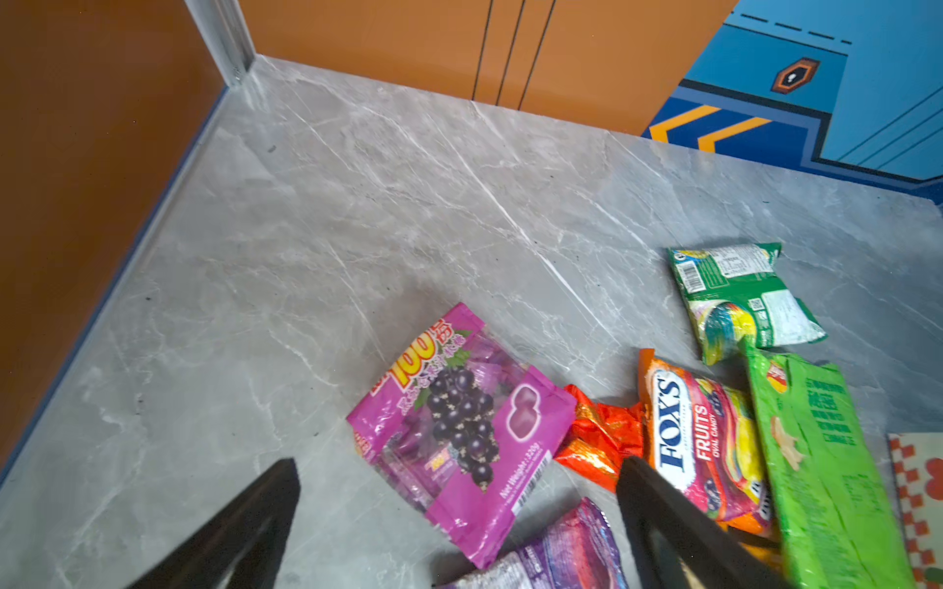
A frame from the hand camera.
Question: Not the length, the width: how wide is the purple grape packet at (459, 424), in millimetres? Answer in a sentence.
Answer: Measured across, the purple grape packet at (459, 424) comes to 131 millimetres.

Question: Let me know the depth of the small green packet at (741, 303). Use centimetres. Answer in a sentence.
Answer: The camera is separated from the small green packet at (741, 303) by 37.3 centimetres.

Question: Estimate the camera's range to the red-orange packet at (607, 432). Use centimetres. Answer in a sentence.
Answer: The estimated depth of the red-orange packet at (607, 432) from the camera is 30.1 centimetres.

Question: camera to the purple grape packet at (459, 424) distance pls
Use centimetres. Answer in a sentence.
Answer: The range from the camera to the purple grape packet at (459, 424) is 24.6 centimetres.

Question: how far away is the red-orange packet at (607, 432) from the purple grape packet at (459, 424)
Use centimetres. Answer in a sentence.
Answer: The red-orange packet at (607, 432) lies at a distance from the purple grape packet at (459, 424) of about 14.8 centimetres.

